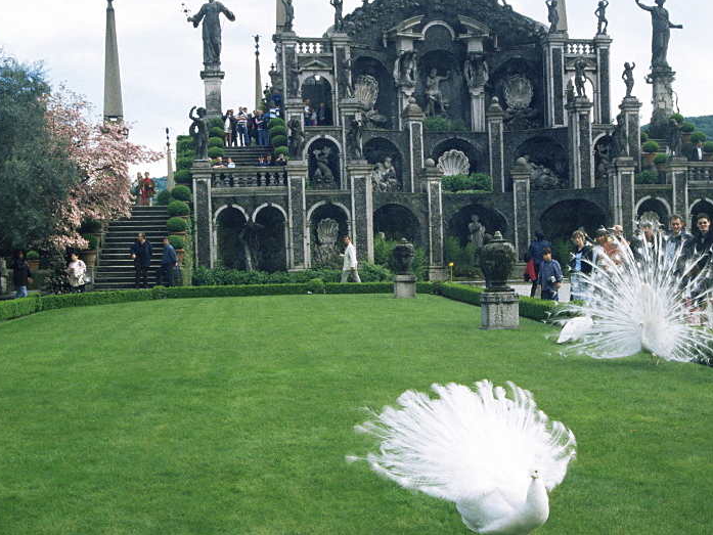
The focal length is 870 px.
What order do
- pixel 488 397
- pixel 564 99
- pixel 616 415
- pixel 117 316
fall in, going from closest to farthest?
pixel 488 397, pixel 616 415, pixel 117 316, pixel 564 99

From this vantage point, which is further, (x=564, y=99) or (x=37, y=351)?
(x=564, y=99)

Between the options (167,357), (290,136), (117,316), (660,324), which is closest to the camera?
(660,324)

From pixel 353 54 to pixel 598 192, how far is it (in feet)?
59.7

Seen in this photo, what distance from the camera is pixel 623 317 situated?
1099 cm

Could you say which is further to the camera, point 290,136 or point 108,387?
point 290,136

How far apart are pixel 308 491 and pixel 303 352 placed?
284 inches

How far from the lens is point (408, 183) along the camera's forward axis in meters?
48.3

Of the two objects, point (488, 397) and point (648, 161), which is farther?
point (648, 161)

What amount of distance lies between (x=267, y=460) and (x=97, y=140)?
36.3 metres

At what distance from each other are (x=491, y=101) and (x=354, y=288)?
25886 millimetres

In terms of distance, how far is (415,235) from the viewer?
43.7m

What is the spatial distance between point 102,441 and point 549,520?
437 centimetres

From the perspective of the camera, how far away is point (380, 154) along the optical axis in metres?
49.8

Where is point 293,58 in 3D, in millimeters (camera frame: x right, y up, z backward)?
(-3722, 12312, -51892)

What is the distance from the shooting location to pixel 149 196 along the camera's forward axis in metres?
46.4

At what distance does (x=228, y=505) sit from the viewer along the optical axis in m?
6.13

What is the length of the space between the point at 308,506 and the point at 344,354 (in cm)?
712

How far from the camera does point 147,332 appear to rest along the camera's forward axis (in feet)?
57.3

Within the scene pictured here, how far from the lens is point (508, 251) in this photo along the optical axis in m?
16.8

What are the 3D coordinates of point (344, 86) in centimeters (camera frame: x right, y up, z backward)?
(-71, 1069, -5173)

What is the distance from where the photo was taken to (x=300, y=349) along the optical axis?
1396 centimetres

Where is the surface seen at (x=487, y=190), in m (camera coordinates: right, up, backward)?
(7.01, 4.11, -46.38)
